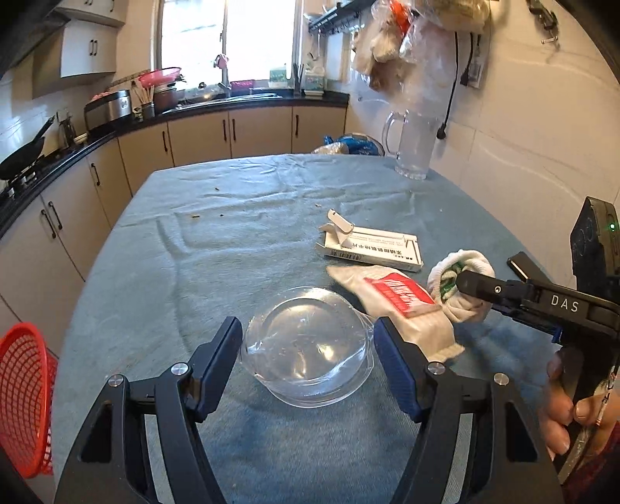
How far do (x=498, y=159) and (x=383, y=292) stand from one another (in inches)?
23.57

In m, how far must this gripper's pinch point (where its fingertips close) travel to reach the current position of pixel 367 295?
0.06

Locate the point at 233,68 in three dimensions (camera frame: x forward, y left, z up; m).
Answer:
(1.320, 0.573, 1.447)

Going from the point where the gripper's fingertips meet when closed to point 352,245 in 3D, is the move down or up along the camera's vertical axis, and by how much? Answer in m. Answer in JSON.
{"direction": "up", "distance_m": 0.048}

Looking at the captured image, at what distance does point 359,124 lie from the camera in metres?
1.16

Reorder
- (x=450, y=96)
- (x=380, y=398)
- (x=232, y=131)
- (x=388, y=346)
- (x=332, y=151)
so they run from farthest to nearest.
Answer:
(x=232, y=131) → (x=332, y=151) → (x=450, y=96) → (x=380, y=398) → (x=388, y=346)

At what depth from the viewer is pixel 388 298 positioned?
0.524 feet

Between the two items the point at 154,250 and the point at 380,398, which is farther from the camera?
the point at 154,250

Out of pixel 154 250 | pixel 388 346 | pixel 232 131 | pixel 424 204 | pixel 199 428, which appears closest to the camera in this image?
pixel 388 346

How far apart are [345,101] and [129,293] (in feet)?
4.88

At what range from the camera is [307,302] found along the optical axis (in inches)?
4.10

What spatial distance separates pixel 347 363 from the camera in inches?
3.75

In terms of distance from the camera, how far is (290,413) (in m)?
0.14

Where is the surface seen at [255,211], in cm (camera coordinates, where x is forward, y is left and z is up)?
(32.1, 7.4, 6.5)

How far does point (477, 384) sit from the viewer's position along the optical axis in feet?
0.20

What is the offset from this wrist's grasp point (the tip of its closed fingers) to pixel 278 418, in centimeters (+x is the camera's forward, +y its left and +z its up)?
(0.2, 2.0, -7.3)

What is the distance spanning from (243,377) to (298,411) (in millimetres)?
47

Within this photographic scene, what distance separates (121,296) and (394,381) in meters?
0.26

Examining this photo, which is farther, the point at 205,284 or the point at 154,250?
the point at 154,250

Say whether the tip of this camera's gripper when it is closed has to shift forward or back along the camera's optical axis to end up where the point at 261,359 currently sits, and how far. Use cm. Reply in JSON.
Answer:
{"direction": "back", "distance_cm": 3.7}

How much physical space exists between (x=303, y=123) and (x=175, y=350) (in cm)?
140.9

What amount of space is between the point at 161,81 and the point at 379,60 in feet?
4.63

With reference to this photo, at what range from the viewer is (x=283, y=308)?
0.10 metres

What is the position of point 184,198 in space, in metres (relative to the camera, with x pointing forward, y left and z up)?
(0.344, 0.203, 0.098)

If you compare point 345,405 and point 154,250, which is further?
point 154,250

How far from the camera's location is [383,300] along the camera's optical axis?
16.1 centimetres

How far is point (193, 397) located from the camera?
0.198 feet
